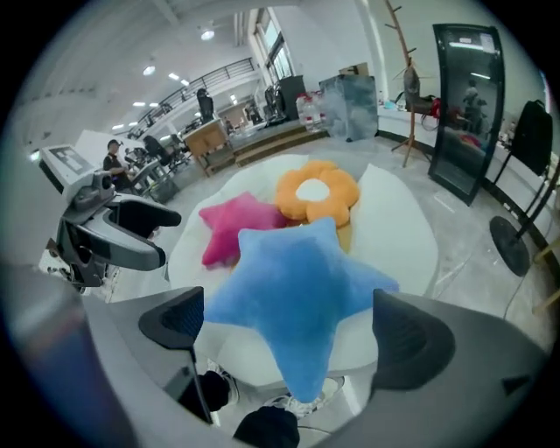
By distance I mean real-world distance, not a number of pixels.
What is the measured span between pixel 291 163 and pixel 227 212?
1.365 feet

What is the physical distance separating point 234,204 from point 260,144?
1.93 m

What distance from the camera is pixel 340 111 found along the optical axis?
48.42 inches

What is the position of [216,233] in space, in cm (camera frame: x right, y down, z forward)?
(-20.3, 2.8, 37.2)

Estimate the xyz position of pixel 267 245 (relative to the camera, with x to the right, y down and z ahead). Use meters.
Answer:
(-0.028, 0.036, 0.221)

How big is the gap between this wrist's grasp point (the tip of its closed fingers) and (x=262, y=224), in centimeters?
29.9

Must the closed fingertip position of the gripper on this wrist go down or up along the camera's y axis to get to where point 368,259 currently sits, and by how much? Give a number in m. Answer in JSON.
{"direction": "down", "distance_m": 0.033}

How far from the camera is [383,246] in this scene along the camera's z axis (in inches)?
11.06

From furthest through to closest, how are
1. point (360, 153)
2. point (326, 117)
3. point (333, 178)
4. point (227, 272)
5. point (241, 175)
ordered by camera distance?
1. point (326, 117)
2. point (360, 153)
3. point (241, 175)
4. point (333, 178)
5. point (227, 272)

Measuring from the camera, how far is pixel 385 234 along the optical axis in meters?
0.29

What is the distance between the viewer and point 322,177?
1.503 feet

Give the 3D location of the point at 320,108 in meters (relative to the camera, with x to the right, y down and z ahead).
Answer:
(0.546, -1.732, 1.561)

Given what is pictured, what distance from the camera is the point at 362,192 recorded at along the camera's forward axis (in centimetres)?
40.4

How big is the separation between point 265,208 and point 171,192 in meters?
2.75

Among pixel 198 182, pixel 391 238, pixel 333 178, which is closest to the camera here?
pixel 391 238

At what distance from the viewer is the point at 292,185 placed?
1.638 ft

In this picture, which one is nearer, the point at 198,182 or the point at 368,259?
the point at 368,259

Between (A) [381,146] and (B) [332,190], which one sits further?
(A) [381,146]

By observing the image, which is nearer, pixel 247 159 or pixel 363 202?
pixel 363 202

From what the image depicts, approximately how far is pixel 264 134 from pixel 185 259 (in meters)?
2.35

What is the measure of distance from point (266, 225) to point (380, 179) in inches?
16.62

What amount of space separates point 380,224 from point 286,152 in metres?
1.70

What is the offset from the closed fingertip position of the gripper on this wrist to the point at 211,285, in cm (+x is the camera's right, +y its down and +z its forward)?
(-20.3, 12.5, 22.7)

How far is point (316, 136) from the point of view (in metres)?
1.77

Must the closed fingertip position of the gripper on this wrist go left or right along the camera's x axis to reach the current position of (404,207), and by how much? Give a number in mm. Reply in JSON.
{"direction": "right", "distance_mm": 350}

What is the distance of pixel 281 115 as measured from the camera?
2219 mm

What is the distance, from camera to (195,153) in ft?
5.46
